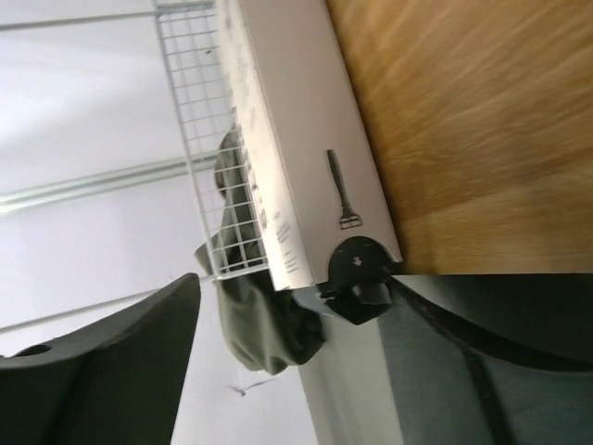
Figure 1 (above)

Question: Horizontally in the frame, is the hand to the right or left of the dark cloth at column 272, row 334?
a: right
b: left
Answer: a: right

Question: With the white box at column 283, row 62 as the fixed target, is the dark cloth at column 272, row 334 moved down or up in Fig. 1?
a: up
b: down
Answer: a: up

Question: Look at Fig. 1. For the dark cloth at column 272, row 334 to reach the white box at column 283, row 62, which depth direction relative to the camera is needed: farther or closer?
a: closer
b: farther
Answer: a: closer

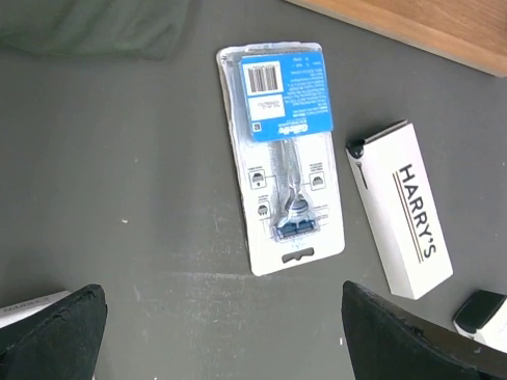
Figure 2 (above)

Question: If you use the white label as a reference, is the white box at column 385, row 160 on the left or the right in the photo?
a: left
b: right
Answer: b: right

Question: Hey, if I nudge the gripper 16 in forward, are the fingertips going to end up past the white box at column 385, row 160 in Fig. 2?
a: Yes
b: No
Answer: a: Yes

